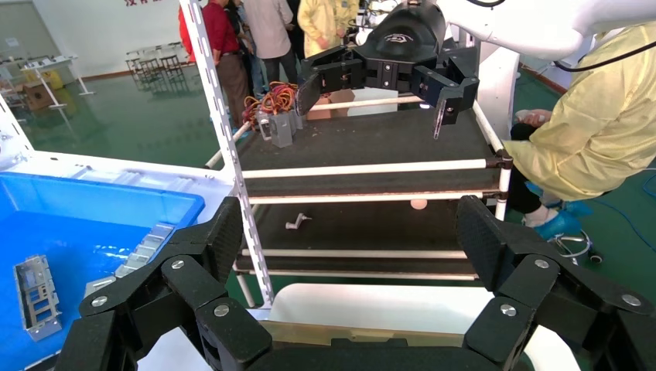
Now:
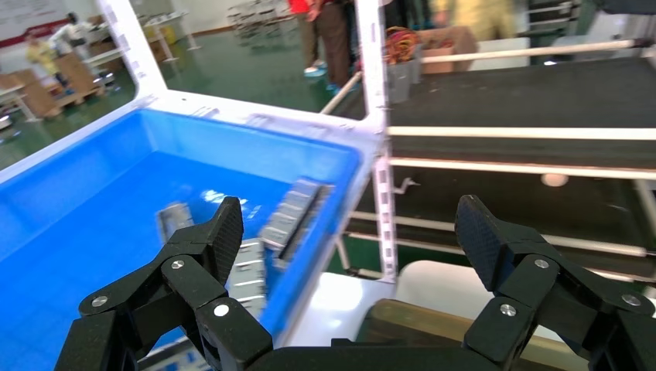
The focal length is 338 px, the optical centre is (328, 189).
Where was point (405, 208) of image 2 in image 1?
[299, 241]
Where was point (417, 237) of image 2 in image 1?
[308, 267]
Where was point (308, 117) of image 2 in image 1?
[175, 170]
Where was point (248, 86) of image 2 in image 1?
[149, 132]
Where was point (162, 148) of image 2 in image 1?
[24, 208]
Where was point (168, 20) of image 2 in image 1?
[52, 64]
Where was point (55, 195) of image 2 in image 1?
out of view
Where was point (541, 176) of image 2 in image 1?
[410, 202]
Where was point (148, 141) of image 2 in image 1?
[10, 201]
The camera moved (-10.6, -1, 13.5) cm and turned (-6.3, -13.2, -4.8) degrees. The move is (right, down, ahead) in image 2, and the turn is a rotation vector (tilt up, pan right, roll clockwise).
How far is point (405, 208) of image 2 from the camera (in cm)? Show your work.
Same point in image 1: (299, 241)
Lens distortion: small
With the camera's turn undone = (299, 241) rotated by (6.3, 13.2, 4.8) degrees = (374, 204)
Shift in x = 374 − 405 = -31 px
Pixels from centre = 374 − 328 = 46 px
Depth = (focal length × move right − pixels from centre × move ahead) ÷ shift = (338 × (-10.6) − 46 × 13.5) ÷ (-31) = (-3582.8 − 621) ÷ (-31) = -4203.8 ÷ (-31) = 135.6 cm
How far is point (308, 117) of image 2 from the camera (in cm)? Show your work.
Same point in image 1: (175, 170)
Lens distortion: small
With the camera's turn undone = (175, 170) rotated by (6.3, 13.2, 4.8) degrees = (263, 126)
Shift in x = 263 − 308 = -45 px
Pixels from centre = 263 − 328 = -65 px
Depth = (focal length × move right − pixels from centre × move ahead) ÷ shift = (338 × (-10.6) − (-65) × 13.5) ÷ (-45) = (-3582.8 − (-877.5)) ÷ (-45) = -2705.3 ÷ (-45) = 60.1 cm
